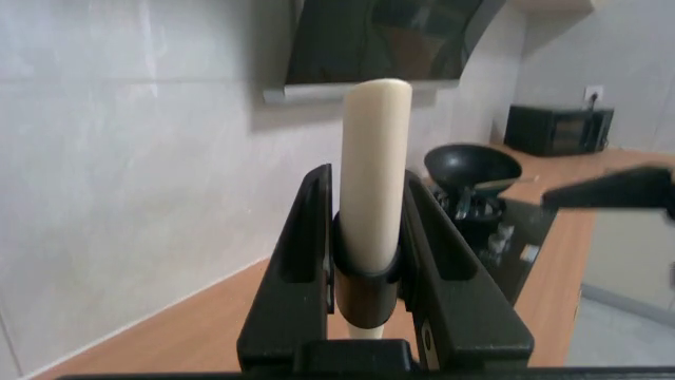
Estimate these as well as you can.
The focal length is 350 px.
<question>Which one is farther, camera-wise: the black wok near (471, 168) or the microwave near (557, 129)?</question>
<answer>The microwave lies farther out.</answer>
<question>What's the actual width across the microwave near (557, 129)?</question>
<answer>0.203 meters or so.</answer>
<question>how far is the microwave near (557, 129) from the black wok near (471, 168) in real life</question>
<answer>roughly 0.723 meters</answer>
